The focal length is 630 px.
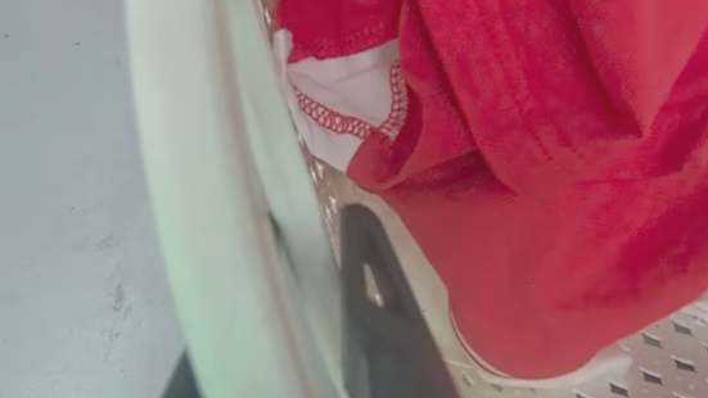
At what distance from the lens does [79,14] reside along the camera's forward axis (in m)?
0.45

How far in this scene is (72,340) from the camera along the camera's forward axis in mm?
466

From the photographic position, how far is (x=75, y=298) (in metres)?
0.47

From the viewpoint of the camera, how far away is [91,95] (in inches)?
18.14

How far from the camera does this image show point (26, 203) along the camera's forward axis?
0.46m

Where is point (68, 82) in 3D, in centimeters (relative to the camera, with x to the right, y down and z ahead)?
(-21.1, -8.6, 45.8)

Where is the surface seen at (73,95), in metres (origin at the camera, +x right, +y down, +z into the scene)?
(-0.208, -0.077, 0.459)

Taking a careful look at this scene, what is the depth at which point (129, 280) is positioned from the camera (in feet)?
1.55

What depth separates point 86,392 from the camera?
45.0cm

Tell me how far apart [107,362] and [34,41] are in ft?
0.80

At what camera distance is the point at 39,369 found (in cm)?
46.6

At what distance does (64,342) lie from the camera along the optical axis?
46.7cm

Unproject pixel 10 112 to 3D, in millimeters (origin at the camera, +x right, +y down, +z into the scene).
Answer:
(-254, -64, 455)
